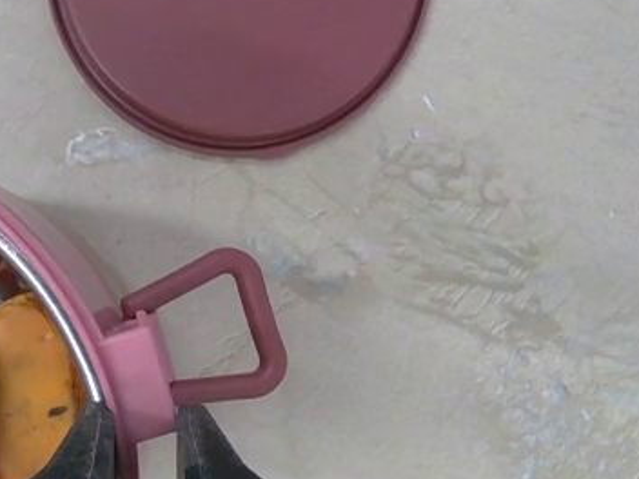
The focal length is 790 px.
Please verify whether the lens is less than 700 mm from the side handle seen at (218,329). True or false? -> true
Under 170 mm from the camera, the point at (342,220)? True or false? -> false
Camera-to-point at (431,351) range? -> 322 mm or so.
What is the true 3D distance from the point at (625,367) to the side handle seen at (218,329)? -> My estimate is 161 mm.
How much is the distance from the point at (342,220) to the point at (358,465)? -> Around 96 mm, point to point.
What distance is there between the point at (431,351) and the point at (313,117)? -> Just about 102 mm.
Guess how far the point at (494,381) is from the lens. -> 326 mm or so.
